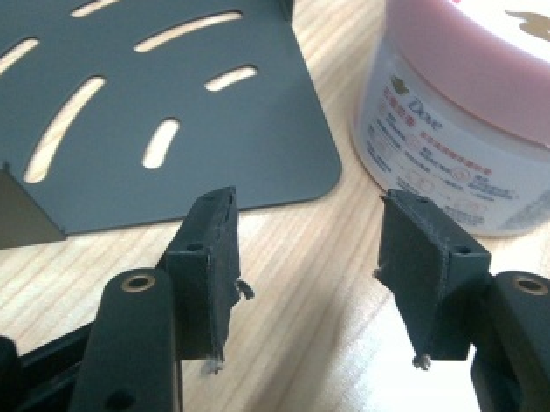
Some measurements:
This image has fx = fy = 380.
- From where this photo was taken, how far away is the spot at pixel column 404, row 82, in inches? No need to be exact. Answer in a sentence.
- The distance from the camera to the spot at pixel column 404, row 82 is 4 in.
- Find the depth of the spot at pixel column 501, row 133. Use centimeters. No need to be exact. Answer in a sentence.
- From where the picture was taken, the spot at pixel column 501, row 133 is about 10 cm away.
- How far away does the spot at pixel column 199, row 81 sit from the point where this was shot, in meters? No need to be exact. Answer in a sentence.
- In this image, the depth of the spot at pixel column 199, row 81 is roughly 0.17 m.
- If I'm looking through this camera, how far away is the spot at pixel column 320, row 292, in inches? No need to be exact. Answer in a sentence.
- From where the picture was taken, the spot at pixel column 320, row 292 is about 5 in away.
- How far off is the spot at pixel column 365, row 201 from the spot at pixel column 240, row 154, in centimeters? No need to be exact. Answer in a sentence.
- Measured in 3D, the distance from the spot at pixel column 240, row 154 to the spot at pixel column 365, row 201 is 5 cm.
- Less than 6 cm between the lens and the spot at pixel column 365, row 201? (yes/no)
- No.
